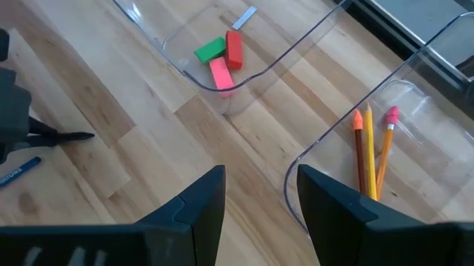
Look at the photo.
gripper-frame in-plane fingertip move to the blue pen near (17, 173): left: 281 millimetres, down: 89 millimetres
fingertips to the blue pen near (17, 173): 334 millimetres
